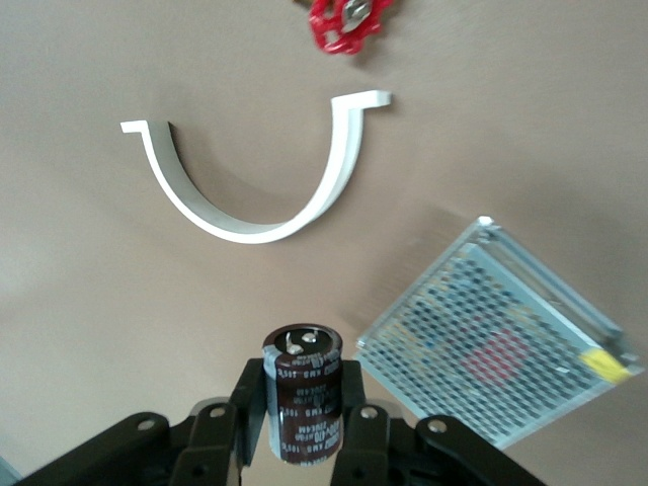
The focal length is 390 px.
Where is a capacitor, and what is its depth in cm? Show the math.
Location: (302, 353)
Opposite edges: (302, 324), (302, 465)
Apparent size = 465 - 324 = 141 px
Real size: about 5.4 cm
Depth = focal length * real size / apparent size = 390 * 5.4 / 141 = 14.9 cm
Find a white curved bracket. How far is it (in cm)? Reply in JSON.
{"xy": [169, 172], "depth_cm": 29.4}
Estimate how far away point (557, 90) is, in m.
0.196
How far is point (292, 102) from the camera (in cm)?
25.4
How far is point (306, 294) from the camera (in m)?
0.298
